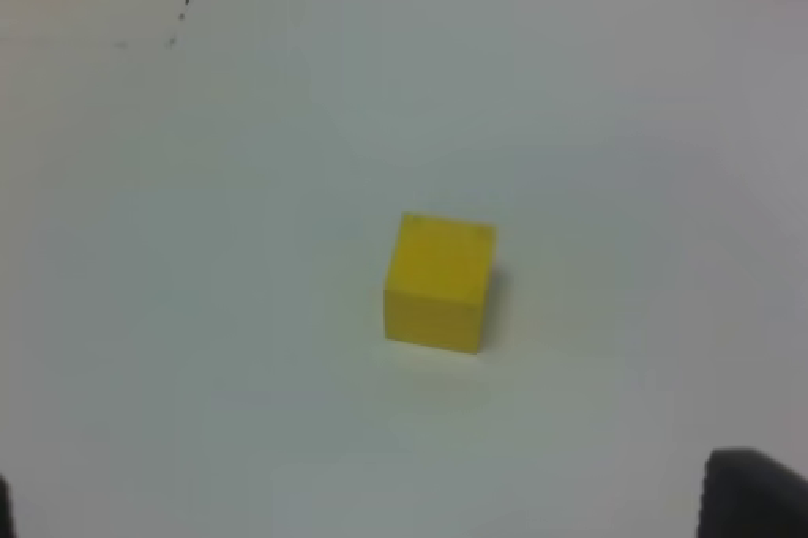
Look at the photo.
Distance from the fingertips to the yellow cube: 10.8 inches.
